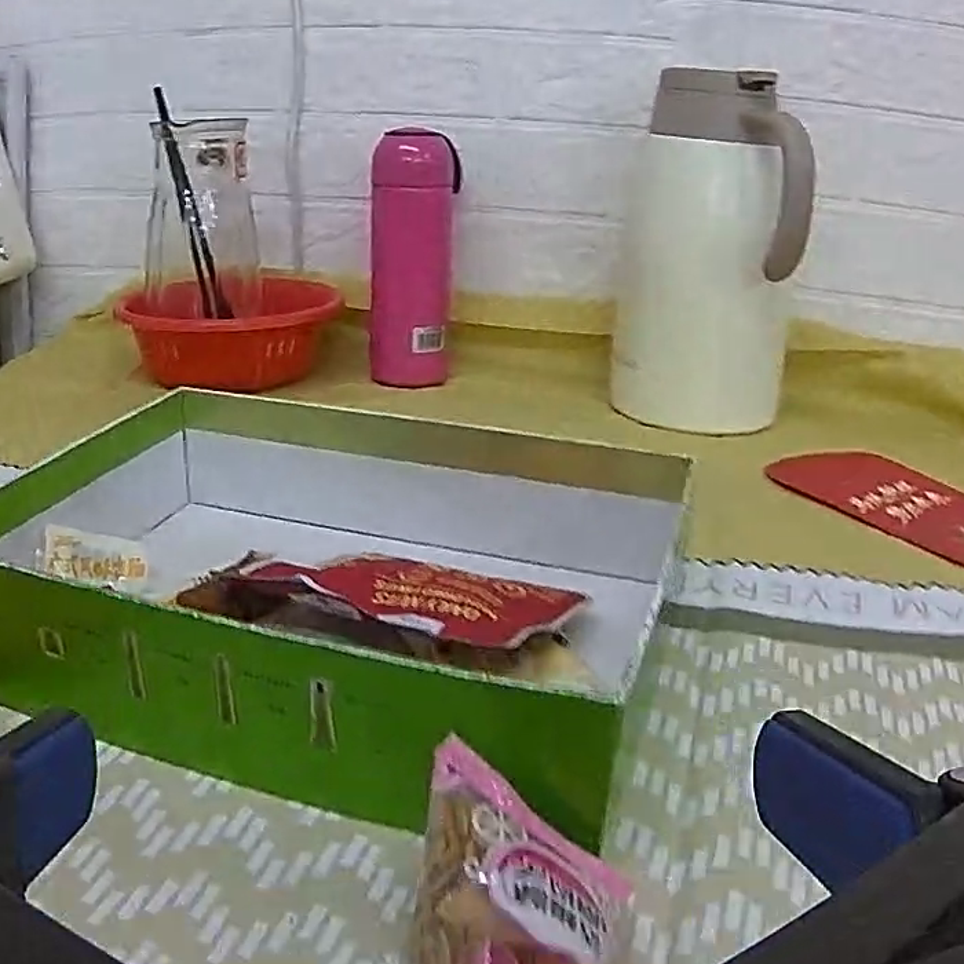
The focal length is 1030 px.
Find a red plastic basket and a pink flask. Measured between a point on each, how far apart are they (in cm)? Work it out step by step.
Red plastic basket: pixel (226, 332), depth ≈ 74.2 cm
Pink flask: pixel (412, 256), depth ≈ 78.0 cm
Offset across the image ≈ 15.0 cm
Depth offset = 78.0 - 74.2 = 3.8 cm
Straight-line distance = sqrt(offset across the image^2 + depth offset^2) = sqrt(15.0^2 + 3.8^2) = 15.5 cm
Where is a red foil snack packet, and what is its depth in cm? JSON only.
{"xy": [456, 603], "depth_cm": 41.1}
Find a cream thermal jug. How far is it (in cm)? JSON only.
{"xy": [704, 256], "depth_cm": 68.7}
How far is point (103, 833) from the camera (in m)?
0.320
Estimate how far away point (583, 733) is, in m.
0.291
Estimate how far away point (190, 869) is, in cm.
30.8
